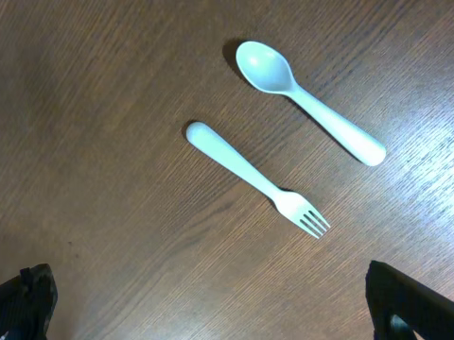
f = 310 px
sideways + vertical offset from gripper axis to the white spoon near 263,64
[centimeters] 5.0cm to the right and 4.4cm up
quick check: the white fork near 292,204 left or right of the tool tip right
The white fork near 292,204: how far in front of the fingers, along the direction the hand points, in centimeters? approx. 18.1cm
how far in front of the tool tip is the white spoon near 263,64, along the approach
[centimeters] approx. 19.9cm
